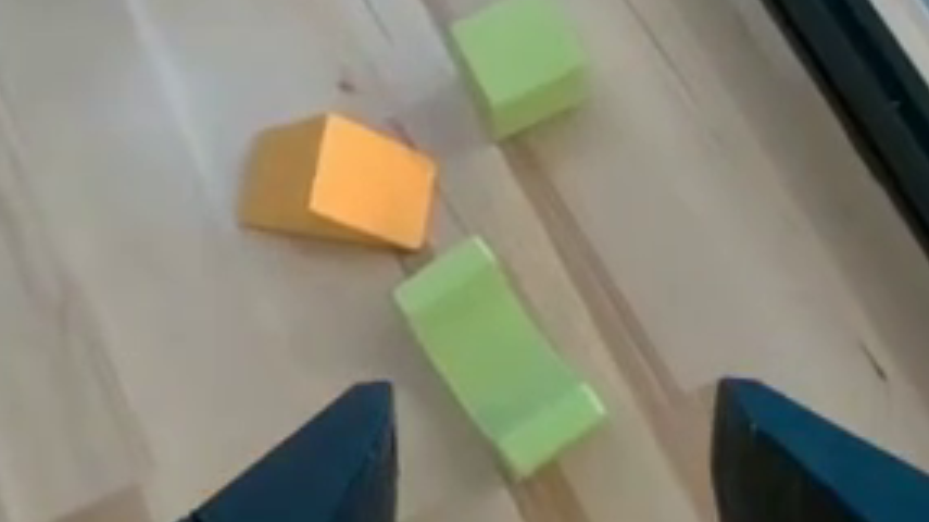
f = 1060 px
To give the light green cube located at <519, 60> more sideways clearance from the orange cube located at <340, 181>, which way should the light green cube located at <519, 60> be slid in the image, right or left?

Right

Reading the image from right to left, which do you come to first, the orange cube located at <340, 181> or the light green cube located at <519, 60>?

The light green cube

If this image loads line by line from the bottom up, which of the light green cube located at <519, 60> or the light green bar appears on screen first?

The light green bar

